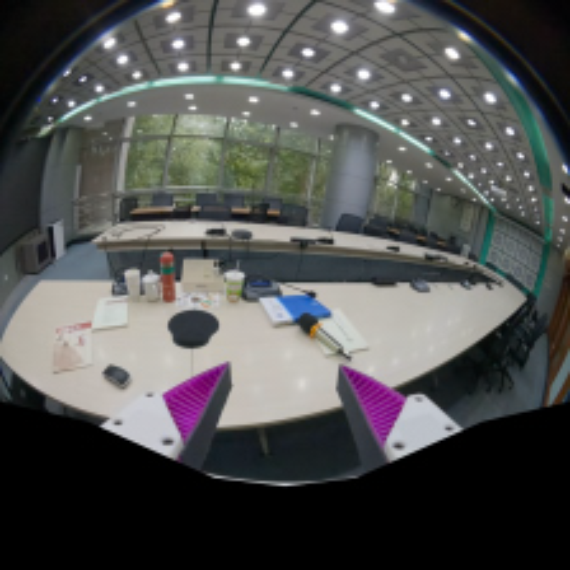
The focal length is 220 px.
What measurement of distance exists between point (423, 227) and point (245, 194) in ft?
24.786

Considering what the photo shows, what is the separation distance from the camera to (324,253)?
246.3cm

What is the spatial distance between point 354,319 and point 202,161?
533.8 cm

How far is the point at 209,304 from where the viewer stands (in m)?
0.995

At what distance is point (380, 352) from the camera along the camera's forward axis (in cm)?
84.5

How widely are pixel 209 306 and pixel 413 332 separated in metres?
1.032

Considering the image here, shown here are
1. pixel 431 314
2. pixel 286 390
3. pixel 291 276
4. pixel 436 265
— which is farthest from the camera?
pixel 436 265

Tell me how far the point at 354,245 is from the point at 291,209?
1.457 meters

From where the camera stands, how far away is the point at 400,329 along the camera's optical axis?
103.0 centimetres

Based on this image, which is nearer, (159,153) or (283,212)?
(283,212)

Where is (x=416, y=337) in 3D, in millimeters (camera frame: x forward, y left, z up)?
(974, -667, -270)

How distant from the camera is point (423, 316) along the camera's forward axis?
1.190 m

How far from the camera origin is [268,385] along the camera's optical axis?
2.066 ft

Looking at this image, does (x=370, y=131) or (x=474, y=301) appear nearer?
(x=474, y=301)

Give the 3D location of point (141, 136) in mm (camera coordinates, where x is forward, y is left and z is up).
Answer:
(3599, 3555, 3652)

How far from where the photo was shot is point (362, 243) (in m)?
2.890

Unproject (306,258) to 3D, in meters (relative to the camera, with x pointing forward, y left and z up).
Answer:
(2.661, -0.255, 0.313)

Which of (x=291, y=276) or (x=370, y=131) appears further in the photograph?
(x=370, y=131)

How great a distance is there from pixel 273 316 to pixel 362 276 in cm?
249.5

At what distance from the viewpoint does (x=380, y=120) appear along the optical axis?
3244 millimetres

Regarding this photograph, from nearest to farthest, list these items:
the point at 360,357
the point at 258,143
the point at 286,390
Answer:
the point at 286,390 < the point at 360,357 < the point at 258,143

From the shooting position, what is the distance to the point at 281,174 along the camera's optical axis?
544.5 centimetres

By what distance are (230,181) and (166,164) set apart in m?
1.757
